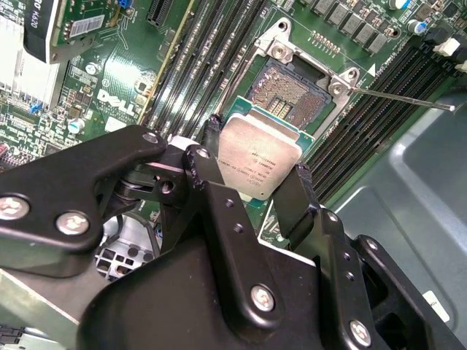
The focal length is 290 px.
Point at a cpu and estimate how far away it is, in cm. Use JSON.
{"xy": [260, 162], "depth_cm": 14.7}
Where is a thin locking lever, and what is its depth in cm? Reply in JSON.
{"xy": [398, 97], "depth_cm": 15.1}
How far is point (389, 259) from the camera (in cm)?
10.9
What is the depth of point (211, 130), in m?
0.14
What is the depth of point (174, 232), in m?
0.10
